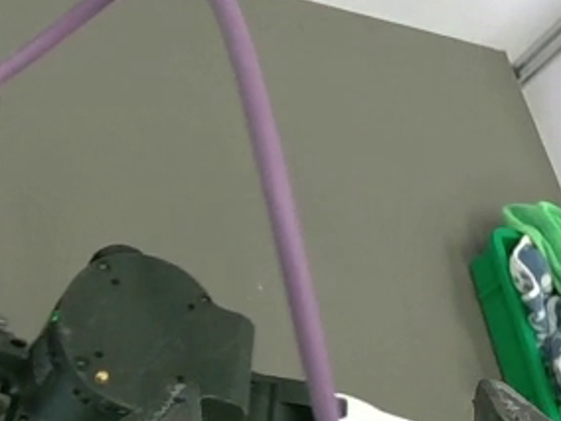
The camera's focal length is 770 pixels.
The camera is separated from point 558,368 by 746 millimeters.
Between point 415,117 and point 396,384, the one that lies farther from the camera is point 415,117.
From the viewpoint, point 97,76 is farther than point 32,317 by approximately 159 millimeters.
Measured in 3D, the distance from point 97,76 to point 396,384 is 417 millimeters.
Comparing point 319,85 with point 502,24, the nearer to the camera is point 319,85.
